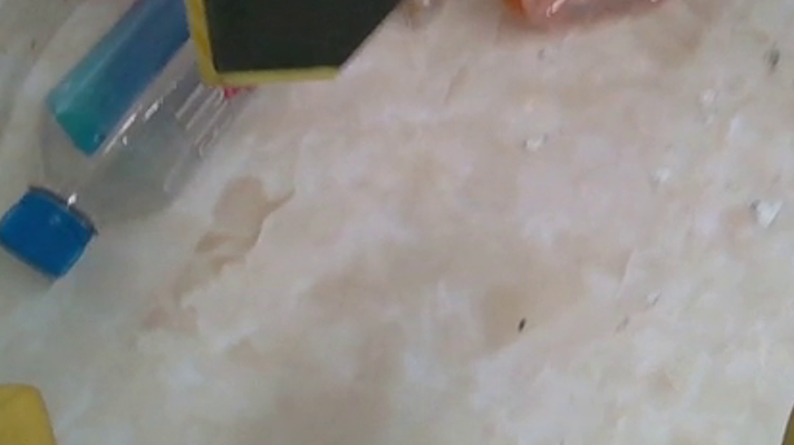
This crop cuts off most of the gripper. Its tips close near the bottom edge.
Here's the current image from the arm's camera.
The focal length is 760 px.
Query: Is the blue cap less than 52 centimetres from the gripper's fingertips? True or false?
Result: True
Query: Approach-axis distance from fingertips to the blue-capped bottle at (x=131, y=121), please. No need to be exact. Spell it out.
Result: Twenty-two centimetres
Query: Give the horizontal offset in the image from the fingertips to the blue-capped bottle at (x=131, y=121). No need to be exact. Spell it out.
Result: Left twelve centimetres
